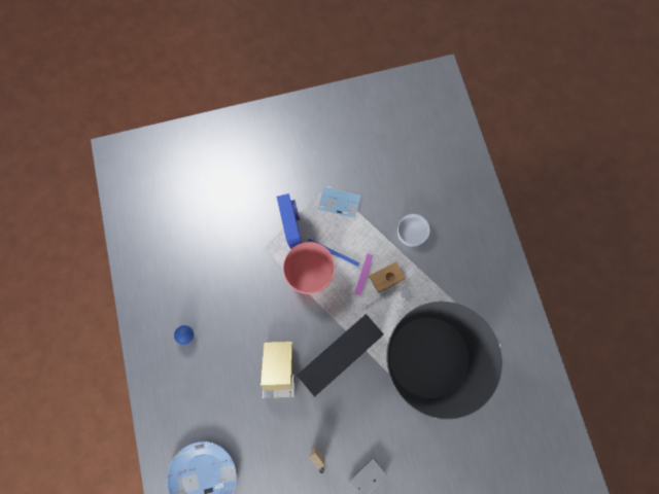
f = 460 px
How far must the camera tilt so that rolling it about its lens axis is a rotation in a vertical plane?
78°
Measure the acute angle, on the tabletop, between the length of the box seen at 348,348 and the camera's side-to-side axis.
41°
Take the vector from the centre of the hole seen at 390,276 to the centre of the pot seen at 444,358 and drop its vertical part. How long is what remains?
18.1 cm
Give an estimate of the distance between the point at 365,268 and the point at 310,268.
11.7 cm
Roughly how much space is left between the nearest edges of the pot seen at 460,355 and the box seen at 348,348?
1.2 cm
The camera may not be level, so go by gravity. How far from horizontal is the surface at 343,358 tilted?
0°
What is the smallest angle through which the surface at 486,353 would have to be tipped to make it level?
82°
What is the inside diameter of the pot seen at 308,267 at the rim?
10.2 cm
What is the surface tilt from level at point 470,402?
83°
